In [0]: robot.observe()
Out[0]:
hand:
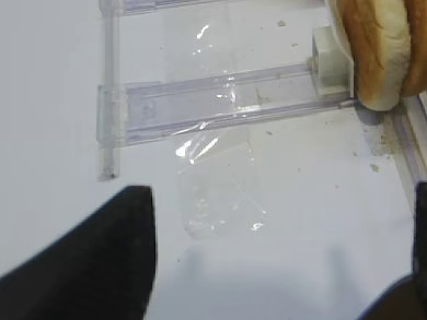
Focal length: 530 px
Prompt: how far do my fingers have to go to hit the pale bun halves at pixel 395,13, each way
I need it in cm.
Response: Right by 5.5cm, up by 1.5cm and forward by 14.8cm.

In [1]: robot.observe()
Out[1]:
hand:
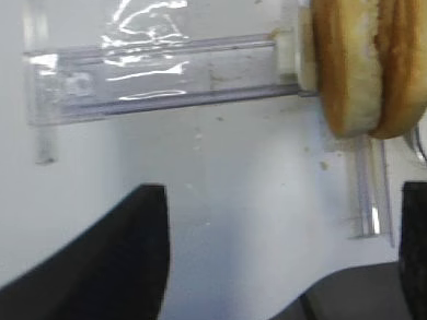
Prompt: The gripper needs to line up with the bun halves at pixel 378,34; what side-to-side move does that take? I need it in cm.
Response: Right by 4.0cm.

